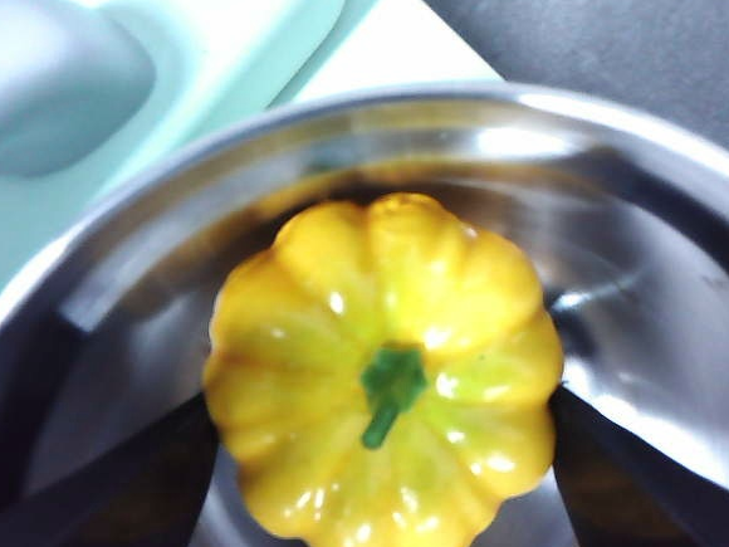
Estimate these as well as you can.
Q1. Give a pixel on the pumpkin, and its distance along the optical axis in mm. It may not be in the frame, in which case answer "unknown".
A1. (390,377), 96 millimeters

Q2. is the point at (50,391) further away than 60 millimeters from cam
(yes/no)
A2. yes

Q3. Distance, the point at (570,107) to the point at (548,410)? Answer in a sentence.
A3. The Euclidean distance from the point at (570,107) to the point at (548,410) measures 57 millimeters.

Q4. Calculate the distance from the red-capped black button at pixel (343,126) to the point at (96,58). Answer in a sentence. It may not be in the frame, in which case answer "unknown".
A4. unknown

